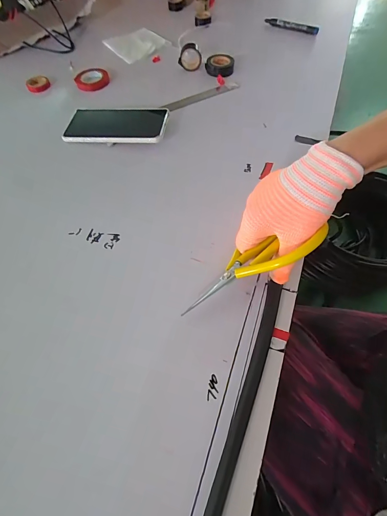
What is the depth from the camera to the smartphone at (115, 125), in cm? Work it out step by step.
Edges: (67, 125), (165, 125)
Physical size across the view ≈ 15.6 cm
Size in the image = 165 − 67 = 98 px
Focal length ≈ 290 px
Depth = focal length × physical size / size in the image = 290 × 15.6 / 98 = 46.2 cm
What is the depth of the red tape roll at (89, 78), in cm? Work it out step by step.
Edges: (75, 84), (109, 75)
Physical size across the view ≈ 6.6 cm
Size in the image = √((109 − 75)² + (84 − 75)²) = 35 px
Depth = focal length × physical size / size in the image = 290 × 6.6 / 35 = 54.7 cm
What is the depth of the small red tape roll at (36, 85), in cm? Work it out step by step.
Edges: (25, 84), (50, 84)
Physical size across the view ≈ 4.7 cm
Size in the image = 50 − 25 = 25 px
Depth = focal length × physical size / size in the image = 290 × 4.7 / 25 = 54.5 cm
